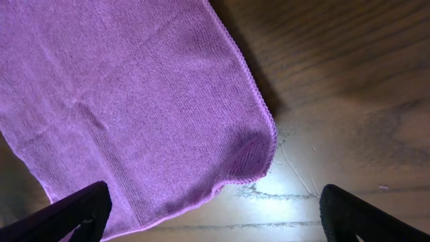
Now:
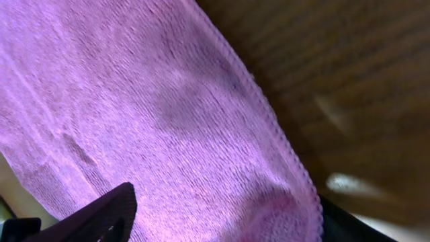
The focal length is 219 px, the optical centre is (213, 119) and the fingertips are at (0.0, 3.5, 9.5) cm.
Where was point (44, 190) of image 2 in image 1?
[38, 157]
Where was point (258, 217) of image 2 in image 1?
[235, 156]
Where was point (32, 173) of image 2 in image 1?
[27, 141]
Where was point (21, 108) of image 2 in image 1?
[33, 80]
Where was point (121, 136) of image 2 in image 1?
[140, 104]
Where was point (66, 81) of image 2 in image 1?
[99, 59]
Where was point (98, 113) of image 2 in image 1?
[124, 85]
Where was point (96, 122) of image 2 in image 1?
[119, 93]
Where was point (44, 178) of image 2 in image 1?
[39, 146]
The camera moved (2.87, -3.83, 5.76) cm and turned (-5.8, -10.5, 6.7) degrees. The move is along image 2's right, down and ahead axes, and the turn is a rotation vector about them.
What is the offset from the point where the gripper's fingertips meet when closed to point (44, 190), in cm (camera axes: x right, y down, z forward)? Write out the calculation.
In image 1: (38, 157)
Lens distortion: small
Without the rotation = (38, 157) rotated by (5.8, 10.5, -6.7) degrees = (101, 147)
Parallax in x = 101 − 44 = 57 px
Pixels from centre = 101 − 213 = -112 px
Depth = (focal length × move right − pixels from centre × move ahead) / parallax = (219 × 2.87 − (-112) × 5.76) / 57 = (628.53 − (-645.12)) / 57 = 1273.65 / 57 = 22.3 cm
Right of the camera ≈ -17.5 cm
Down from the camera ≈ 7.3 cm
From the fingertips = (right, down, depth) − fingertips = (-17.5, 7.3, 22.3) − (0.0, 3.5, 9.5) = (-17.5, 3.8, 12.8) cm
Between the fingers? no
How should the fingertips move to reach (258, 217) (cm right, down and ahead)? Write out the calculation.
In image 1: (235, 156)
Lens distortion: small
Without the rotation = (235, 156) rotated by (5.8, 10.5, -6.7) degrees = (279, 129)
Parallax in y = 129 − 217 = -88 px
Pixels from centre = 129 − 119 = 10 px
Depth = (focal length × move down − pixels from centre × move ahead) / parallax = (219 × (-3.83) − 10 × 5.76) / (-88) = (-838.77 − 57.6) / (-88) = -896.37 / (-88) = 10.2 cm
Right of the camera = (x − centre x) × depth / focal length = (258 − 213) × 10.2 / 219 = 2.1 cm
Down from the camera = (y − centre y) × depth / focal length = (217 − 119) × 10.2 / 219 = 4.6 cm
From the fingertips = (right, down, depth) − fingertips = (2.1, 4.6, 10.2) − (0.0, 3.5, 9.5) = (2.1, 1.1, 0.7) cm
Between the fingers? maybe
